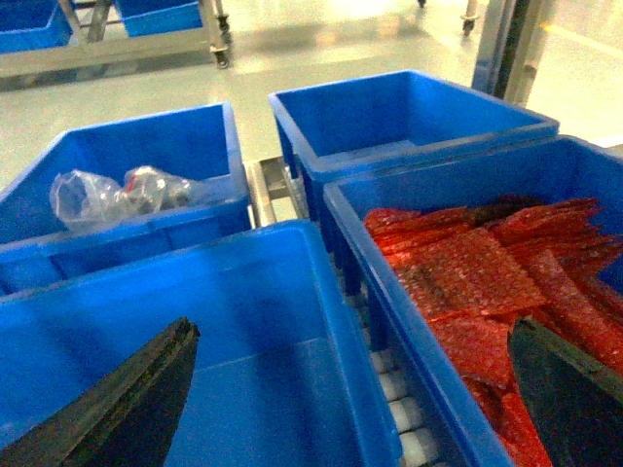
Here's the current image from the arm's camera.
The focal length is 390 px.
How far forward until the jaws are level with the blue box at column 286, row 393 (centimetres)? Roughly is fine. 20 cm
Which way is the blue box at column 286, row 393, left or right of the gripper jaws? left
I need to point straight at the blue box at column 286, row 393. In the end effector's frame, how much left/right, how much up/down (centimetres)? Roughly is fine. left 5 cm, then down 28 cm
